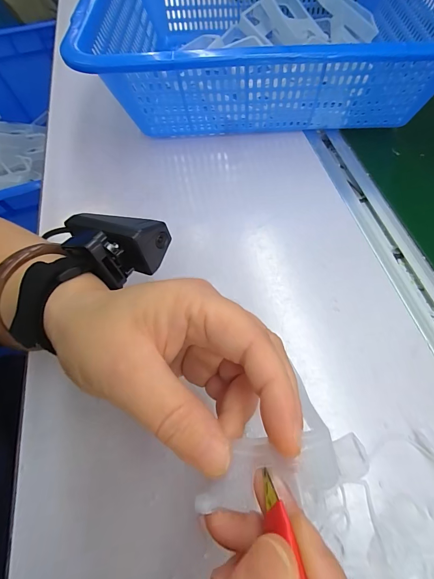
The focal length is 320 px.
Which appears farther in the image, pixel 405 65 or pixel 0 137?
pixel 0 137

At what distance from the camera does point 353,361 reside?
244 mm

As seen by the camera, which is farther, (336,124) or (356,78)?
(336,124)

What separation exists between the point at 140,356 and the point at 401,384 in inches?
7.56

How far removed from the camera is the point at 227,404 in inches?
6.26

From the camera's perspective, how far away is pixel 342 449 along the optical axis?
22.7 cm

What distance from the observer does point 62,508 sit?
242 mm

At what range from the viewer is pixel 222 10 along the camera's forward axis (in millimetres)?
402

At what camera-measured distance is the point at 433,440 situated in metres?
0.22

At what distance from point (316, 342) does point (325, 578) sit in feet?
0.52

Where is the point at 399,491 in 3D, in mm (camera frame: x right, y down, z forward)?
(116, 119, 216)

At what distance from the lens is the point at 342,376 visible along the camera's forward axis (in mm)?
243

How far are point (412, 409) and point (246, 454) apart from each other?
0.15 metres

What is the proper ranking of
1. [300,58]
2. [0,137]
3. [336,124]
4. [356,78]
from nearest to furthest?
[300,58], [356,78], [336,124], [0,137]

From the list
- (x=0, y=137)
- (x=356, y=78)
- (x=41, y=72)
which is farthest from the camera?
(x=41, y=72)

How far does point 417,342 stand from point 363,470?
9.7 centimetres

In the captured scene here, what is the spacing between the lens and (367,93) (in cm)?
27.0

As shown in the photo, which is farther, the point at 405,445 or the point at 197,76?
the point at 197,76

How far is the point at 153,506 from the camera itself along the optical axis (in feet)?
0.77

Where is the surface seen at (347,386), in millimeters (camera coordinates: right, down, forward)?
(97, 65, 240)

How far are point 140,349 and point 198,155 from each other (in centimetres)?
29.3

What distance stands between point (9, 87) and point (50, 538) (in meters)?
0.92

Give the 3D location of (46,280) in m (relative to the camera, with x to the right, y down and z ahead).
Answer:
(-0.094, -0.010, 0.192)
